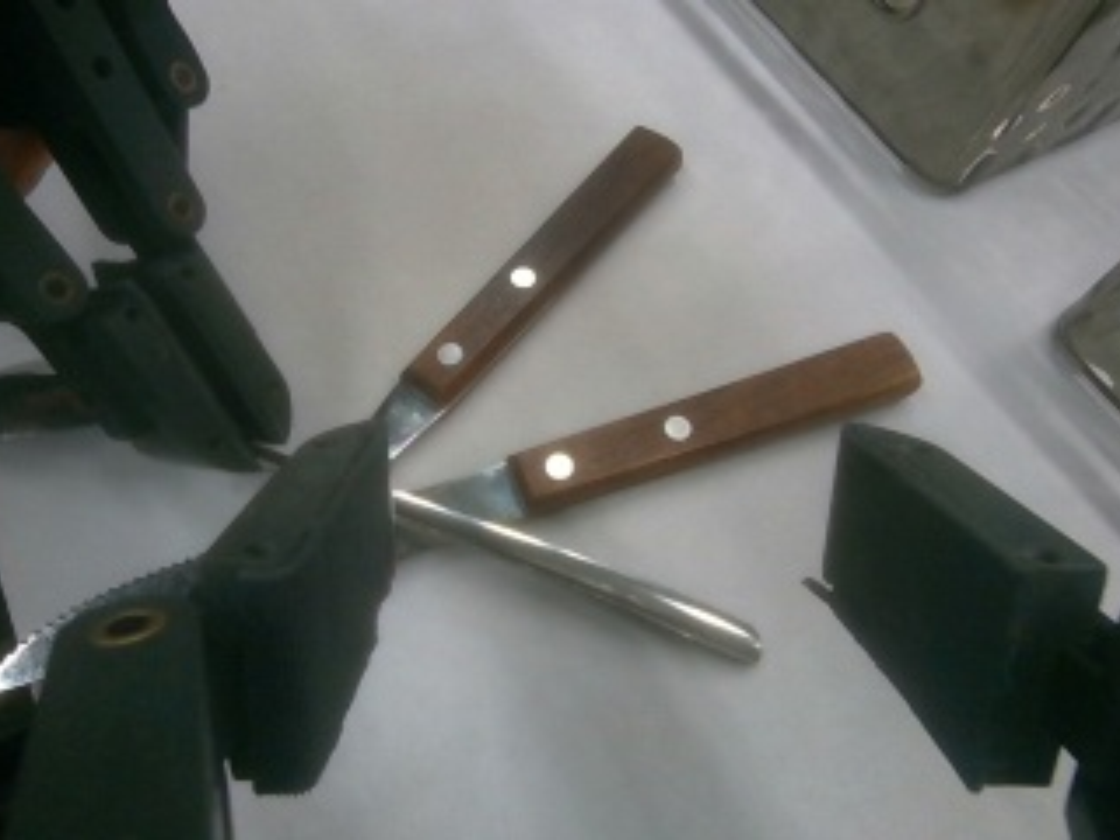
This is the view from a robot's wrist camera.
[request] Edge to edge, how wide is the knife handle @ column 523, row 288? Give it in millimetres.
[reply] 15 millimetres
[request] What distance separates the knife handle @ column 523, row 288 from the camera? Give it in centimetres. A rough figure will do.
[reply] 18 centimetres
